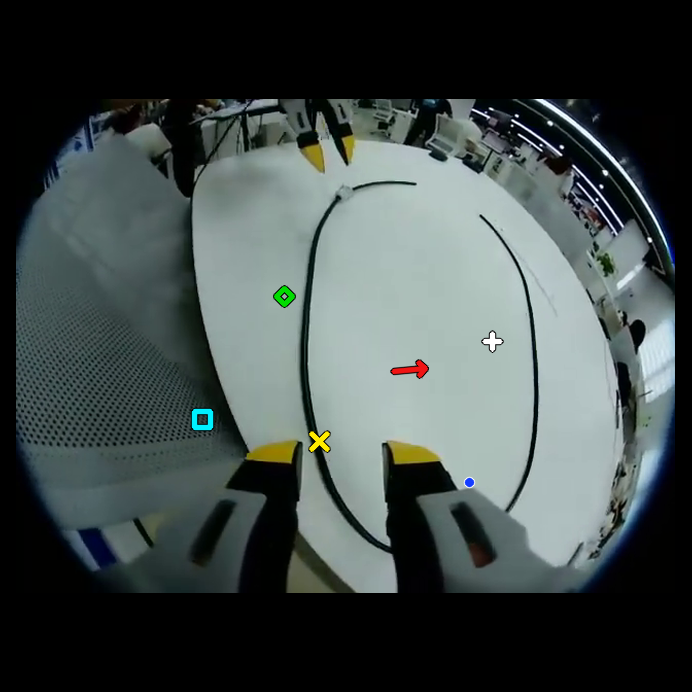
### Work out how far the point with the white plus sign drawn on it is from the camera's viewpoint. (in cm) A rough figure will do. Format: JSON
{"result_cm": 22}

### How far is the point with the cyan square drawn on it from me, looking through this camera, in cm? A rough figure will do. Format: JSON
{"result_cm": 14}

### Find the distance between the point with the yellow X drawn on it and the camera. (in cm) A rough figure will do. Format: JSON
{"result_cm": 16}

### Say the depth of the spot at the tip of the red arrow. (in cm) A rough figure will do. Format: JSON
{"result_cm": 19}

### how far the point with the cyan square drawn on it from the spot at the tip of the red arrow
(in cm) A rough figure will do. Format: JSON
{"result_cm": 20}

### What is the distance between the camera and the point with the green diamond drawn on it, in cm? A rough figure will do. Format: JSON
{"result_cm": 20}

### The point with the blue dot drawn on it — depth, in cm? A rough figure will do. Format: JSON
{"result_cm": 16}

